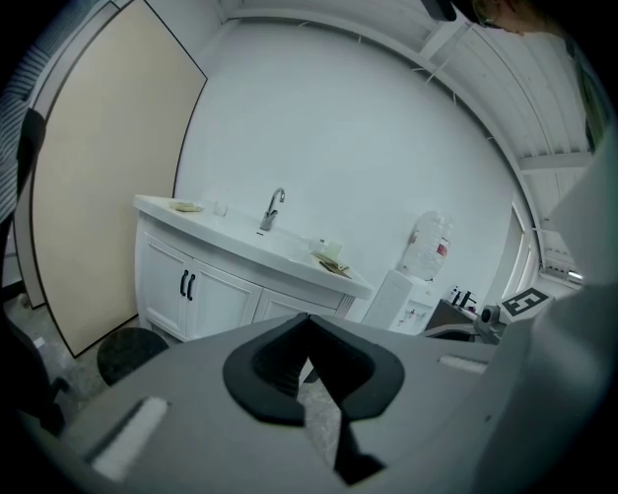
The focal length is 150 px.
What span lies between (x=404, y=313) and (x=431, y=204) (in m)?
0.832

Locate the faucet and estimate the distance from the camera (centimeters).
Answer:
(267,223), 81.8 centimeters

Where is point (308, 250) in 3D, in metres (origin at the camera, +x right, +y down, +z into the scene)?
(-0.005, 0.022, 0.824)

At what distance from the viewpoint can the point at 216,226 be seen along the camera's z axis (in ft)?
1.949

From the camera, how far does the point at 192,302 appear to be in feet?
1.639

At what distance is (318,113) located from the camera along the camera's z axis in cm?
77.7

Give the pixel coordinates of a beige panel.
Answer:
(101,210)

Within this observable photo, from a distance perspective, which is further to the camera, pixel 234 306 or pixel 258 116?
pixel 258 116

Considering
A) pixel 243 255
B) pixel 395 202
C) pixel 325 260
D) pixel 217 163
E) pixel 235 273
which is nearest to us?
pixel 243 255

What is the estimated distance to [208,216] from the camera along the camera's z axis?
27.38 inches

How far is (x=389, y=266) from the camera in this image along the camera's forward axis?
1018mm

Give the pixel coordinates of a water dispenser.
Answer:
(423,250)

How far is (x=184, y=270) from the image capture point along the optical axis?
47.2 cm

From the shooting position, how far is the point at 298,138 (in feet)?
2.649

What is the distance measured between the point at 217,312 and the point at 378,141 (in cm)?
133.4

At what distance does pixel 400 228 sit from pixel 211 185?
4.362 feet

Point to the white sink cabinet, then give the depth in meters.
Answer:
(220,299), 0.505 meters

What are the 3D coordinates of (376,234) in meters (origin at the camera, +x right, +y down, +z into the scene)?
(0.456, -0.087, 0.962)

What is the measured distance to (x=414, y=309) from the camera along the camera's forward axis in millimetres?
789

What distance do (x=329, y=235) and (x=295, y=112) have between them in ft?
2.774

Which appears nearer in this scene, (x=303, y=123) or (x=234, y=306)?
(x=234, y=306)
